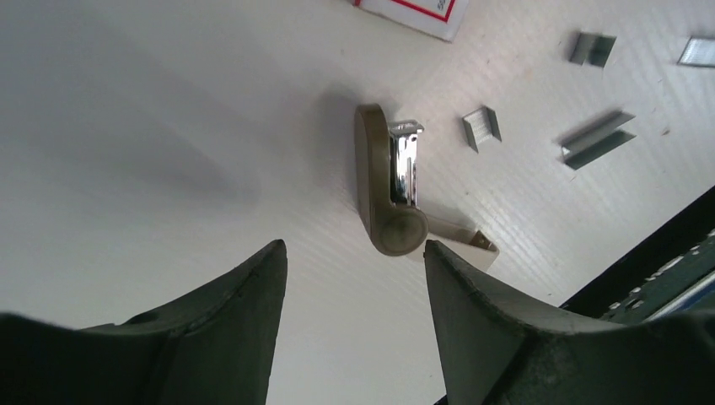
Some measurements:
Measured at the fingertips, my distance to the red-and-white box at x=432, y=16 is 92 millimetres.
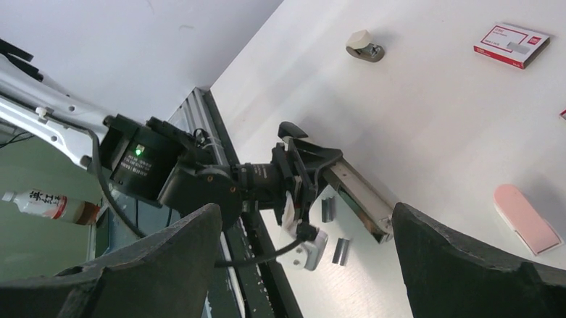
Measured at the fingertips, my distance to the red-and-white box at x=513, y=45 is 358 millimetres.
